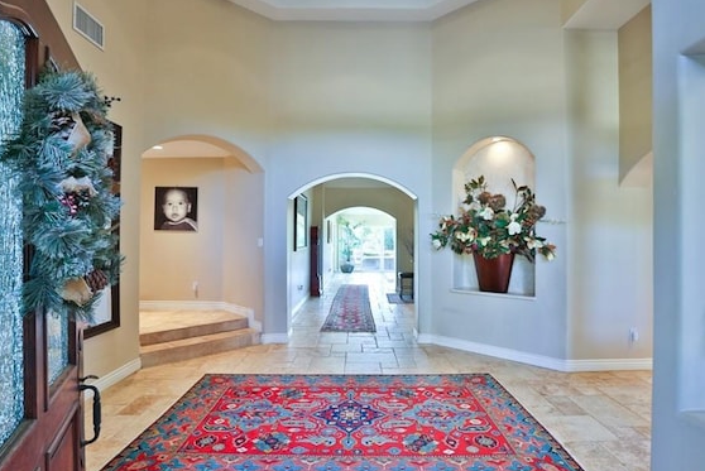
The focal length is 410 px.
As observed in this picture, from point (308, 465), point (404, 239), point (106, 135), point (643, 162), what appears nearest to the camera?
point (106, 135)

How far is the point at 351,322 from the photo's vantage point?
7.11m

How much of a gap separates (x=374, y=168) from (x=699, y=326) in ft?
14.6

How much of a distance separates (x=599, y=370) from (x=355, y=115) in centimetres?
425

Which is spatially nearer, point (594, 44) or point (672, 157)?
point (672, 157)

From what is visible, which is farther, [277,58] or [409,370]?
[277,58]

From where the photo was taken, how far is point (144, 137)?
178 inches

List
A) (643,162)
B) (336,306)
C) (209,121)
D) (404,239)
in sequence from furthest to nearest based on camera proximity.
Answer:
(404,239), (336,306), (209,121), (643,162)

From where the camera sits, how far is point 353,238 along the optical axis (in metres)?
18.5

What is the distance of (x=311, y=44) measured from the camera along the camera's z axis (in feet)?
18.6

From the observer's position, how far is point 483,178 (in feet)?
17.4

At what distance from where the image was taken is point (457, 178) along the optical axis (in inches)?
217

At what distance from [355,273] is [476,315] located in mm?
12587

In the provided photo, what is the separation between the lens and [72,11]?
11.3ft

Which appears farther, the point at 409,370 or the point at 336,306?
the point at 336,306

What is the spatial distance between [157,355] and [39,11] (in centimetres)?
423

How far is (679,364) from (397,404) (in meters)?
2.37

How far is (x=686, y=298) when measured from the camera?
1.47m

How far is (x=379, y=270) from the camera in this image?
18.5 meters

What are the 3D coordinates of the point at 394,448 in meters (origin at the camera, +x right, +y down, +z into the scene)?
(0.29, 1.44, 2.75)

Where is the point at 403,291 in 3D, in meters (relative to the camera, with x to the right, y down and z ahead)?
(1.29, 1.41, 10.33)

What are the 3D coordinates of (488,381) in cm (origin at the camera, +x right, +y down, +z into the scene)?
(134, 145, 403)

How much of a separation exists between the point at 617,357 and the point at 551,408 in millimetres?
1620
